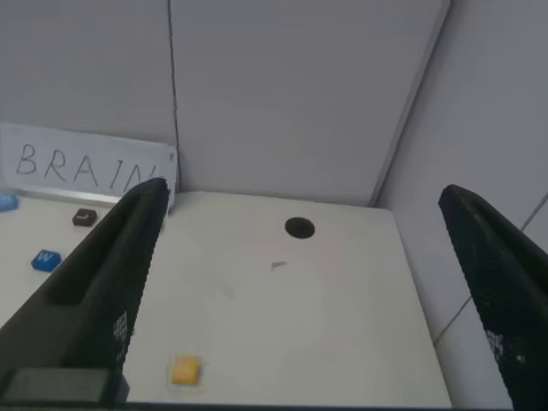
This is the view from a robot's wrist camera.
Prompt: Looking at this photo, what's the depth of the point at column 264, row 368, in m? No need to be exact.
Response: 0.50 metres

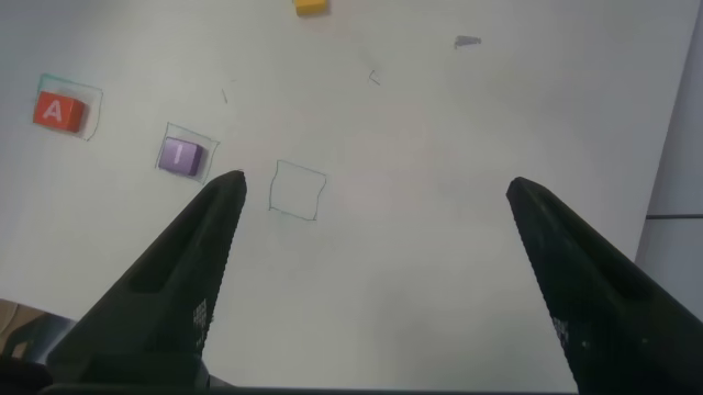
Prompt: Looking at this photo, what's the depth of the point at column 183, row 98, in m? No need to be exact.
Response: 0.34 metres

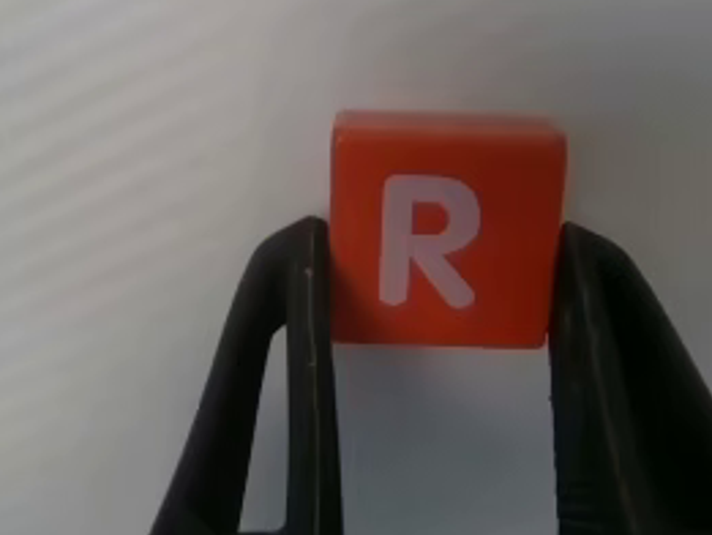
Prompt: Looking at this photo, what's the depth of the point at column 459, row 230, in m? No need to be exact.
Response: 0.11 metres

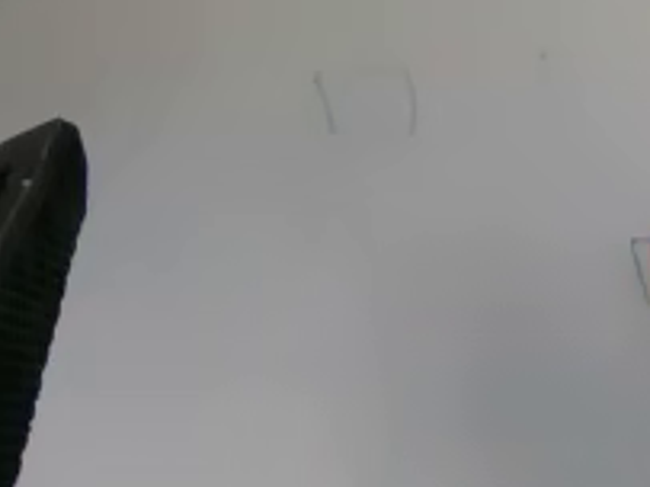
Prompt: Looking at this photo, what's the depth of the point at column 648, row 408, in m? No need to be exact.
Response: 0.41 metres

